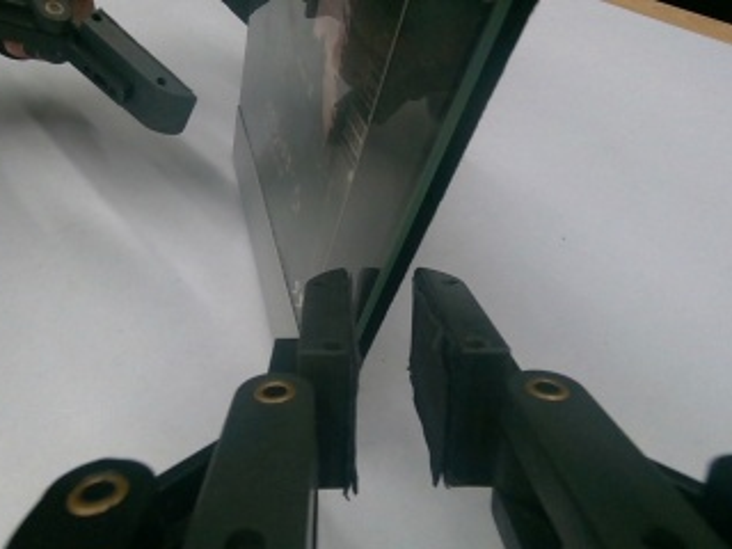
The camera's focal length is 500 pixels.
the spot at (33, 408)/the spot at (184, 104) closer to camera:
The spot at (33, 408)
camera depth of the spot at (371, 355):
17.3cm
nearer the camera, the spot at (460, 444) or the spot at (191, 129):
The spot at (460, 444)
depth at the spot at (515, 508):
7.1cm
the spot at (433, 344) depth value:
8.5cm
